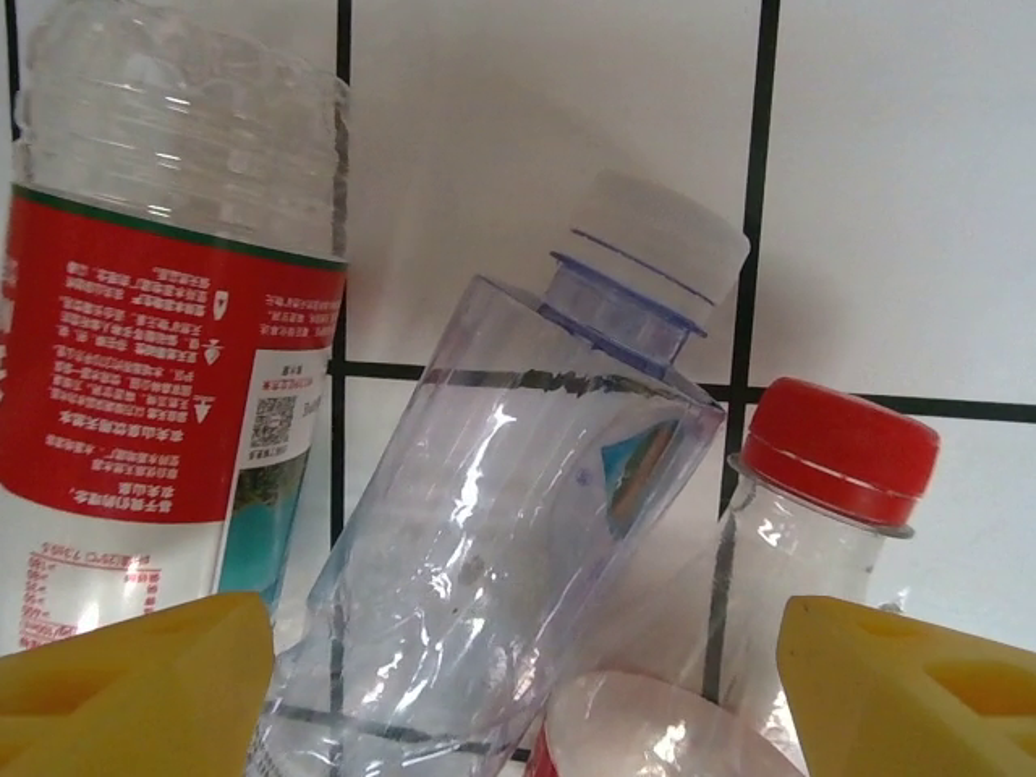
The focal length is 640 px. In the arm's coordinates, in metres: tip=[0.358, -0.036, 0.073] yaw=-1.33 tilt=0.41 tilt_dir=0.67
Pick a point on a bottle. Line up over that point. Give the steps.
Bottle: pixel (552, 429)
Going straight down, the gripper lands at: (568, 511)
Error right in the picture ≈ -0.004 m
Error up in the picture ≈ 0.020 m
Picture right, in the arm's axes = (cos(yaw), sin(yaw)) = (cos(-1.33), sin(-1.33)) = (0.238, -0.971)
Picture up, in the arm's axes = (-sin(yaw), cos(yaw)) = (0.971, 0.238)
Move = error right × picture right + error up × picture up = -0.004 × (0.238, -0.971) + 0.020 × (0.971, 0.238) = (0.018, 0.009) m
Goal = tip + move = (0.358, -0.036) + (0.018, 0.009) = (0.376, -0.027) m
Length of the move = √(0.018² + 0.009²) = 0.02012 m
Lined up before the move (within 0.02 m)? 0.02012 ≥ 0.02, so no
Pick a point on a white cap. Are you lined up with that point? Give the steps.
White cap: pixel (645, 235)
Going straight down, the gripper lands at: (568, 511)
Error right in the picture ≈ 0.017 m
Error up in the picture ≈ 0.065 m
Picture right, in the arm's axes = (cos(yaw), sin(yaw)) = (cos(-1.33), sin(-1.33)) = (0.238, -0.971)
Picture up, in the arm's axes = (-sin(yaw), cos(yaw)) = (0.971, 0.238)
Move = error right × picture right + error up × picture up = 0.017 × (0.238, -0.971) + 0.065 × (0.971, 0.238) = (0.067, -0.001) m
Goal = tip + move = (0.358, -0.036) + (0.067, -0.001) = (0.425, -0.037) m
Length of the move = √(0.067² + (-0.001)²) = 0.067 m
Lined up (within 0.02 m)? 0.067 ≥ 0.02, so no
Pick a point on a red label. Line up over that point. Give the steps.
Red label: pixel (135, 322)
Going straight down, the gripper lands at: (568, 511)
Error right in the picture ≈ -0.066 m
Error up in the picture ≈ 0.045 m
Picture right, in the arm's axes = (cos(yaw), sin(yaw)) = (cos(-1.33), sin(-1.33)) = (0.238, -0.971)
Picture up, in the arm's axes = (-sin(yaw), cos(yaw)) = (0.971, 0.238)
Move = error right × picture right + error up × picture up = -0.066 × (0.238, -0.971) + 0.045 × (0.971, 0.238) = (0.028, 0.075) m
Goal = tip + move = (0.358, -0.036) + (0.028, 0.075) = (0.386, 0.039) m
Length of the move = √(0.028² + 0.075²) = 0.080 m
Lined up before the move (within 0.02 m)? 0.080 ≥ 0.02, so no
